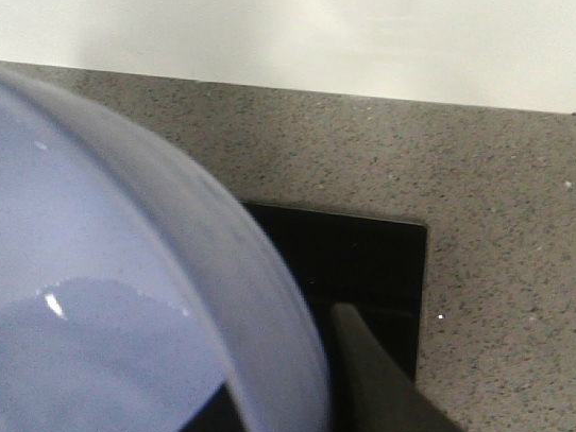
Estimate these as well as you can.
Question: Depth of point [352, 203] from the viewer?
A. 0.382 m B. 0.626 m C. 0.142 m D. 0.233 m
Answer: A. 0.382 m

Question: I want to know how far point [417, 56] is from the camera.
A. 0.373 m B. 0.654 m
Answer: A. 0.373 m

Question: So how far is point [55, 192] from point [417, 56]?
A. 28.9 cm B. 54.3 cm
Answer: A. 28.9 cm

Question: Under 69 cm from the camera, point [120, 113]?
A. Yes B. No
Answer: A. Yes

